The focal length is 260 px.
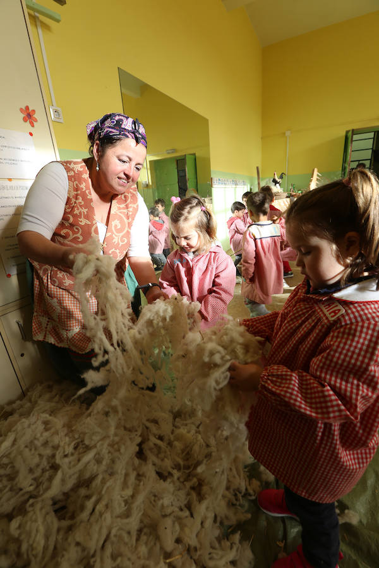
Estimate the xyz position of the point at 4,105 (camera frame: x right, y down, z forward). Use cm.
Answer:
(-79, -76, 108)

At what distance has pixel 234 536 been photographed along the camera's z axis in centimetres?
87

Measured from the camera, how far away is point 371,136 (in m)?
5.77

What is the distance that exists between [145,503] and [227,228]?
4094mm

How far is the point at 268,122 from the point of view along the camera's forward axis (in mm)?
6449

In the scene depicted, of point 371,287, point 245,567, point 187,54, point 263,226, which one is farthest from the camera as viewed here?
point 187,54

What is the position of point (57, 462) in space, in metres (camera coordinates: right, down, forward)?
(-0.47, 0.64, 0.92)

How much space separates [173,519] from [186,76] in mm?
3718

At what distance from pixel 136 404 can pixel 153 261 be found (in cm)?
206

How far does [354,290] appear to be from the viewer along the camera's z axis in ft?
2.11

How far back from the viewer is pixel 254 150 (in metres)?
6.05

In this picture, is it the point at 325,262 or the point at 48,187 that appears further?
the point at 48,187

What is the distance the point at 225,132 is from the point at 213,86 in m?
0.70

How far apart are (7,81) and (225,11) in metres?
4.69

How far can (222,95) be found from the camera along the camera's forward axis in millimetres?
3953

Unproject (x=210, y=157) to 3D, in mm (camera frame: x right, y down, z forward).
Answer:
(303, -1816, 3668)

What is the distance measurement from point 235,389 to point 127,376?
0.39 meters

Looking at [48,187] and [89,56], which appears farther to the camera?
[89,56]

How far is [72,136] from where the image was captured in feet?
5.10

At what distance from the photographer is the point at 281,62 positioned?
604 centimetres

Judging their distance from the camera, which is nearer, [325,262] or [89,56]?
[325,262]

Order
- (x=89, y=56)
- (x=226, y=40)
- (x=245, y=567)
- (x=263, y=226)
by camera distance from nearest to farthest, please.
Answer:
(x=245, y=567) → (x=89, y=56) → (x=263, y=226) → (x=226, y=40)

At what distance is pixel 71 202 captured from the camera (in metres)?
1.01
